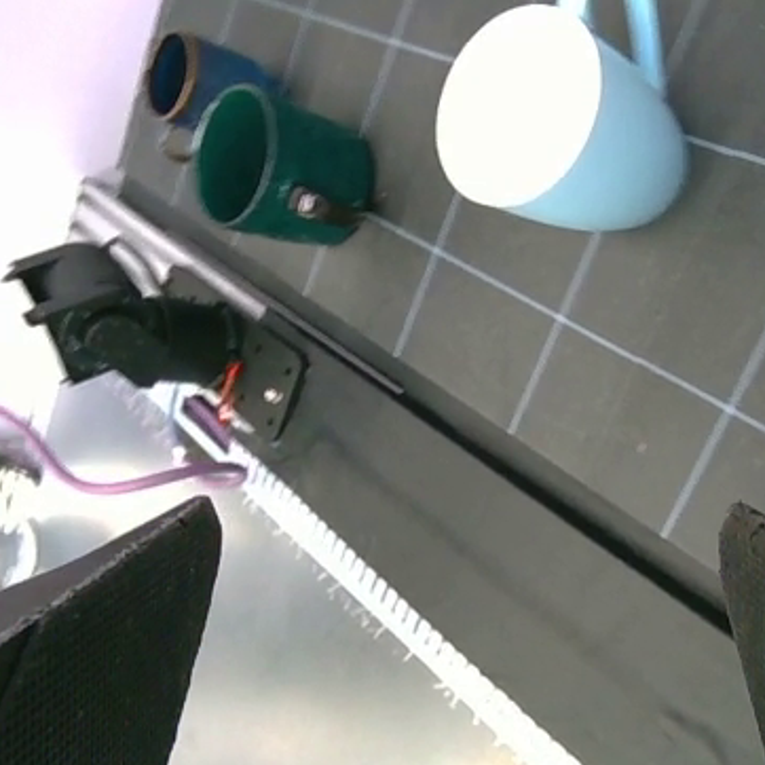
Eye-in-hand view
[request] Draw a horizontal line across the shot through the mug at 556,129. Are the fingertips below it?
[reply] Yes.
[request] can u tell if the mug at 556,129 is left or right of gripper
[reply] Right.
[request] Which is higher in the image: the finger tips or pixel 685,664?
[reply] The finger tips.
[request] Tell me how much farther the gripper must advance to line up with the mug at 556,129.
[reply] About 0.216 m.
